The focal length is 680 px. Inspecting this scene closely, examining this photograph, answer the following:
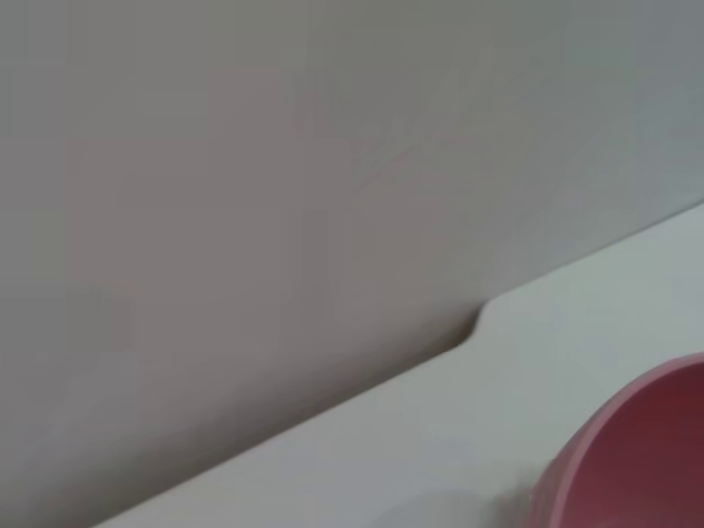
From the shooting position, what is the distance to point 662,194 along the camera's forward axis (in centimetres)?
57.9

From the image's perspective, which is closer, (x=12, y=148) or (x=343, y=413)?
(x=12, y=148)

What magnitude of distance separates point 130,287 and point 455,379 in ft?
0.733

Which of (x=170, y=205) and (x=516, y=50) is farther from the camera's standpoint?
(x=516, y=50)

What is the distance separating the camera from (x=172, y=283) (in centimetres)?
29.7

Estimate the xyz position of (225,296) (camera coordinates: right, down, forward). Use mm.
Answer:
(-60, 16, 323)

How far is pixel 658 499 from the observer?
0.312m

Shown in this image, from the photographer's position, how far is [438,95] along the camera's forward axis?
1.098 feet

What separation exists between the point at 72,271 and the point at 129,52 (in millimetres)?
88

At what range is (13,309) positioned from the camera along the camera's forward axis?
0.841ft

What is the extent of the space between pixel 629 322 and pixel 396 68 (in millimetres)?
293

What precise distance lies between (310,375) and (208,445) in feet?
0.229

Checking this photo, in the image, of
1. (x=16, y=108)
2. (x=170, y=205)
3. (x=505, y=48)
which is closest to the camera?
(x=16, y=108)

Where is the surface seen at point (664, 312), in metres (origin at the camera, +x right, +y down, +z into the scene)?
(0.232, 0.036, 0.512)

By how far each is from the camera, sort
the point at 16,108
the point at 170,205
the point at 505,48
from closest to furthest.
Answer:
1. the point at 16,108
2. the point at 170,205
3. the point at 505,48

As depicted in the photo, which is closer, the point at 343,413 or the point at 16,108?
the point at 16,108

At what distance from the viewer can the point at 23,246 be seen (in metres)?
0.245

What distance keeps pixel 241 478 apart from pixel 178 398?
54mm

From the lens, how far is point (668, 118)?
0.507m

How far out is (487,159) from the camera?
1.288 ft

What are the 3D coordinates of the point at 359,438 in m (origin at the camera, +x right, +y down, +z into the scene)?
(0.004, 0.099, 0.384)

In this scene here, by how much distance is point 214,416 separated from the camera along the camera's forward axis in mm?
370

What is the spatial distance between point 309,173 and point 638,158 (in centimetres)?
31.2
